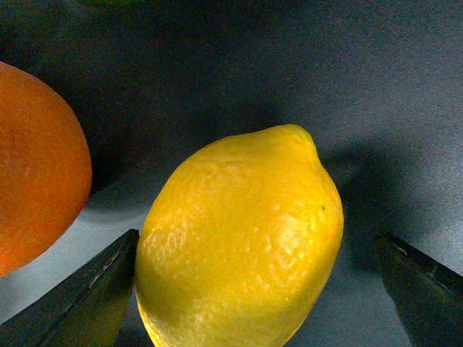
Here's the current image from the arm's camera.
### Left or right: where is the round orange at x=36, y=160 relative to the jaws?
left

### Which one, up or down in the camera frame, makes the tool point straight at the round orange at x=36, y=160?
up

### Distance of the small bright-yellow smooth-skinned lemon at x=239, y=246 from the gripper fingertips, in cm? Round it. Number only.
3

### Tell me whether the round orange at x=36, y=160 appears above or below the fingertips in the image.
above

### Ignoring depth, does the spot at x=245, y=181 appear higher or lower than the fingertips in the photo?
higher

